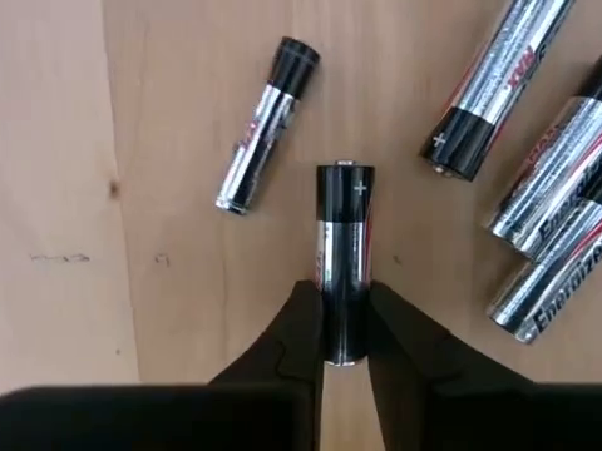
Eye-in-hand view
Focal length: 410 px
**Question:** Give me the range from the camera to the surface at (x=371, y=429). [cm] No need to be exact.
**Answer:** Approximately 11 centimeters.

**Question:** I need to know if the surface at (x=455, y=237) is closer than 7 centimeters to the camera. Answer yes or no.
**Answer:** No.

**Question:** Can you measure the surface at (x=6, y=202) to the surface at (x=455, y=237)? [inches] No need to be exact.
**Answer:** Approximately 4 inches.

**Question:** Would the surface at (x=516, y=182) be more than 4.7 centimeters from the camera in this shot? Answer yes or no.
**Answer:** Yes.

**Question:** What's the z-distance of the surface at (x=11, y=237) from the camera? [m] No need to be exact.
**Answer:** Approximately 0.10 meters.

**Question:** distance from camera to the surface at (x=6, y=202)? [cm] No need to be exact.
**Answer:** Approximately 10 centimeters.

